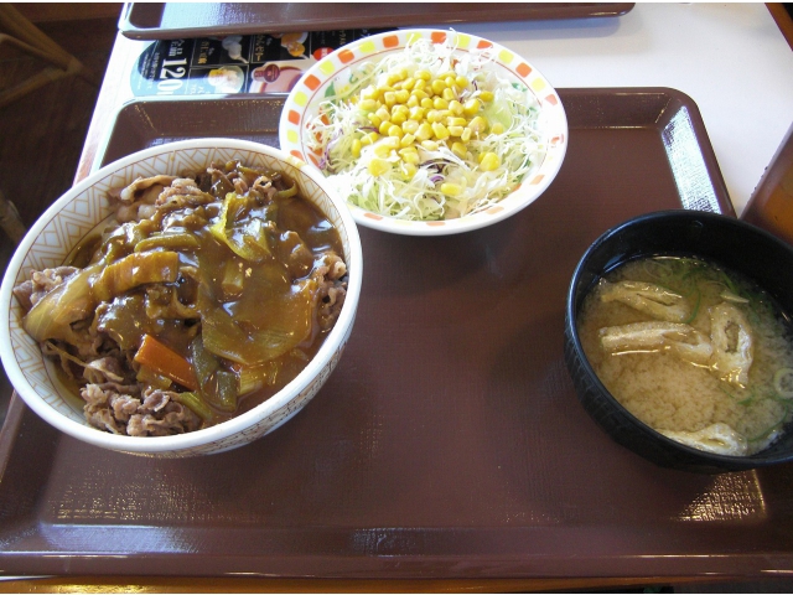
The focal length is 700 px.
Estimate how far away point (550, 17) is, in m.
0.478
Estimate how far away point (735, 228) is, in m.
0.309
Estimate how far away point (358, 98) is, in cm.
40.8
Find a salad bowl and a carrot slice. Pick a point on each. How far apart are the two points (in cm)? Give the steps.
Salad bowl: at (393, 191), depth ~ 37.6 cm
Carrot slice: at (166, 362), depth ~ 27.9 cm
Gap in the image plane ~ 12.2 cm
Depth gap = 37.6 - 27.9 = 9.7 cm
Straight-line distance = sqrt(gap in the image plane**2 + depth gap**2) = sqrt(12.2**2 + 9.7**2) = 15.6 cm
